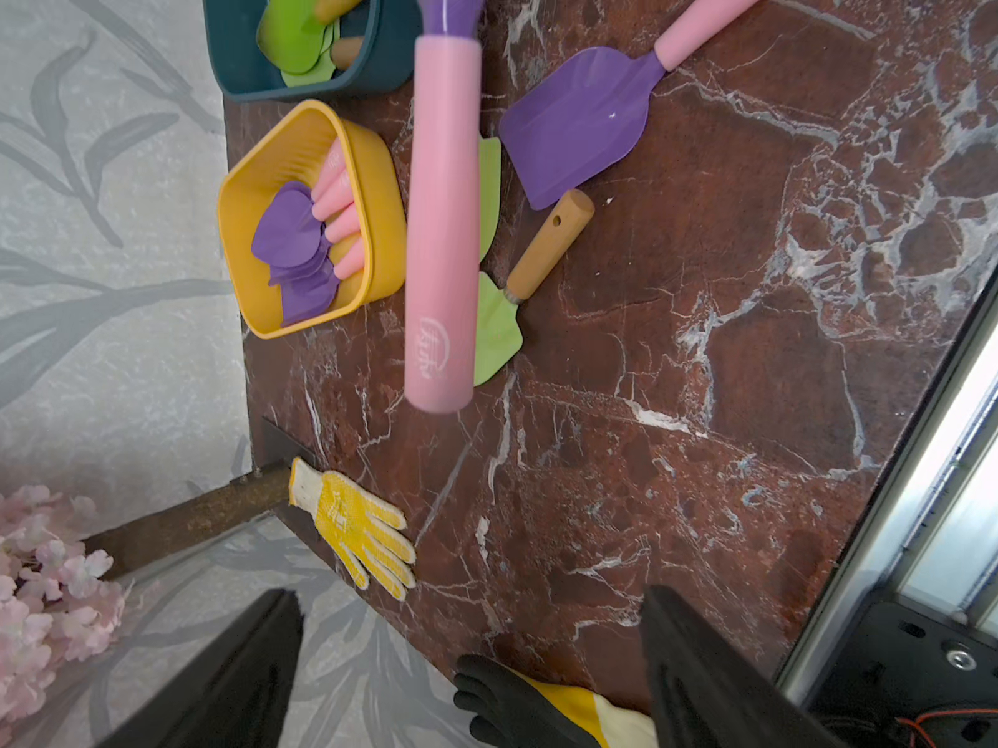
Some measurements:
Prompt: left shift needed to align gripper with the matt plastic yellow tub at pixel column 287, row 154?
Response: Yes.

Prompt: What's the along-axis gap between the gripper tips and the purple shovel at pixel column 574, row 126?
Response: 10 in ahead.

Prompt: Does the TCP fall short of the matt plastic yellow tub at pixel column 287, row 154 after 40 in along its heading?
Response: No.

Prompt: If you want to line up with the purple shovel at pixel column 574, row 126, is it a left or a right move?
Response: Right for the purple shovel at pixel column 574, row 126.

